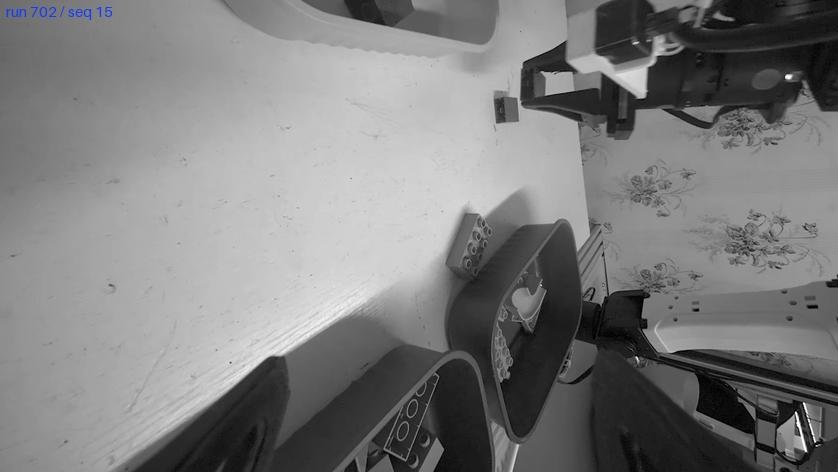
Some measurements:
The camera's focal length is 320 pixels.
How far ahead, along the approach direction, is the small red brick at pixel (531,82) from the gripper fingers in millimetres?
It's 267 millimeters.

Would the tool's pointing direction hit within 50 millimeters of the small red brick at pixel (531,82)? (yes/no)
No

